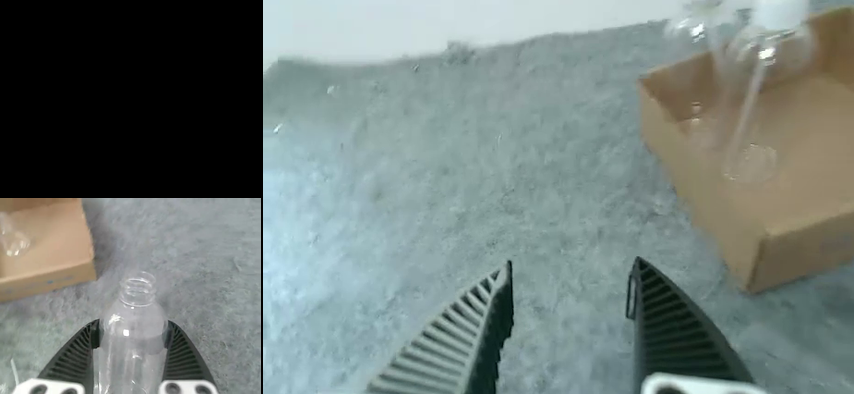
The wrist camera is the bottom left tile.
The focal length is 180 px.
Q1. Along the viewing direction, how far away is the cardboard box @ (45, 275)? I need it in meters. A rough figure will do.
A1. That's 0.21 m.

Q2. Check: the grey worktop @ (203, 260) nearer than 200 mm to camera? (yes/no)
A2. No

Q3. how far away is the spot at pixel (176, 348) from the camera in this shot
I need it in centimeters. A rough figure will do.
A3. 10 cm, roughly.

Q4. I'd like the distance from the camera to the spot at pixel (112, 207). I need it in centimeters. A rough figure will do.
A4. It's roughly 30 cm from the lens.

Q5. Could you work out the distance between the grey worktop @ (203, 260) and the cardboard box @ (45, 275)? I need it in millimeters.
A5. Best guess: 212 mm.

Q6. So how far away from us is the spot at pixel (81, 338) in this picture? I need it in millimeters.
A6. Its depth is about 110 mm.

